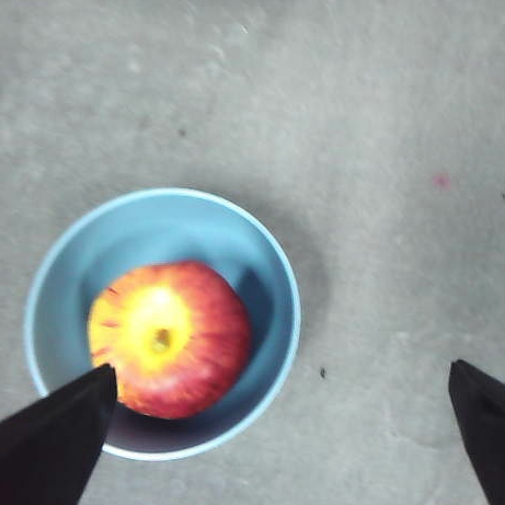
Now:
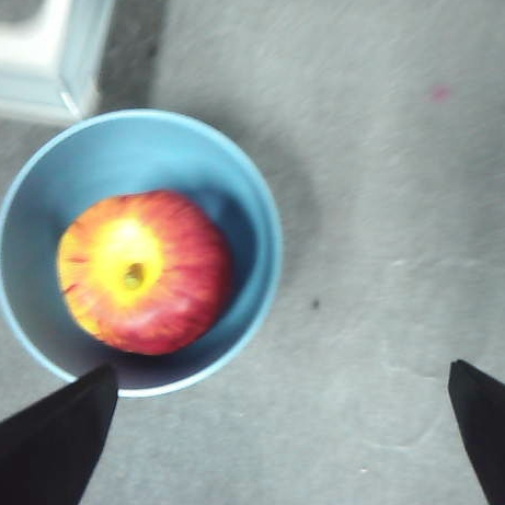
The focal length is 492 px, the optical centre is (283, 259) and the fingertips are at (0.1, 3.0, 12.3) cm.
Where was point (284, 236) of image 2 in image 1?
[300, 307]
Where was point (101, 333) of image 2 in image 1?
[125, 396]
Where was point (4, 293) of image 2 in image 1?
[34, 354]
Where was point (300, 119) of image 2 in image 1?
[314, 199]
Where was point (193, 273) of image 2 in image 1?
[218, 340]
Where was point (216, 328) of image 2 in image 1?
[230, 394]
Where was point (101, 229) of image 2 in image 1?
[134, 296]
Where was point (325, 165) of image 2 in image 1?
[336, 242]
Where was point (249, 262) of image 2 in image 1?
[264, 330]
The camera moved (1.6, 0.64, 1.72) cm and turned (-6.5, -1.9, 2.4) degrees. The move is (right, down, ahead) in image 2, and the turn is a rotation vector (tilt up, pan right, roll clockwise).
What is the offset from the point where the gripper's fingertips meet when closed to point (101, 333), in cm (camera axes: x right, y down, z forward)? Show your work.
In image 1: (125, 396)
Lens distortion: small
Corrected for the turn = (125, 396) rotated by (6.5, 1.9, -2.4) degrees = (151, 342)
Parallax in x = 151 - 101 = 50 px
Pixels from centre = 151 - 283 = -132 px
Depth = (focal length · move right - pixels from centre · move ahead) / parallax = (492 · 1.6 - (-132) · 1.72) / 50 = (787.2 - (-227.04)) / 50 = 1014.24 / 50 = 20.3 cm
Right of the camera = (x - centre x) · depth / focal length = (101 - 283) · 20.3 / 492 = -7.5 cm
Down from the camera = (y - centre y) · depth / focal length = (333 - 259) · 20.3 / 492 = 3.1 cm
From the fingertips = (right, down, depth) - fingertips = (-7.5, 3.1, 20.3) - (0.1, 3.0, 12.3) = (-7.6, 0.1, 8.0) cm
Between the fingers? no
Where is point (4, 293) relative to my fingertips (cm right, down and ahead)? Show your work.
In image 1: (34, 354)
Lens distortion: small
Corrected for the turn = (34, 354) rotated by (6.5, 1.9, -2.4) degrees = (61, 306)
Parallax in x = 61 - 4 = 57 px
Pixels from centre = 61 - 283 = -222 px
Depth = (focal length · move right - pixels from centre · move ahead) / parallax = (492 · 1.6 - (-222) · 1.72) / 57 = (787.2 - (-381.84)) / 57 = 1169.04 / 57 = 20.5 cm
Right of the camera = (x - centre x) · depth / focal length = (4 - 283) · 20.5 / 492 = -11.6 cm
Down from the camera = (y - centre y) · depth / focal length = (293 - 259) · 20.5 / 492 = 1.4 cm
From the fingertips = (right, down, depth) - fingertips = (-11.6, 1.4, 20.5) - (0.1, 3.0, 12.3) = (-11.7, -1.6, 8.2) cm
Between the fingers? no
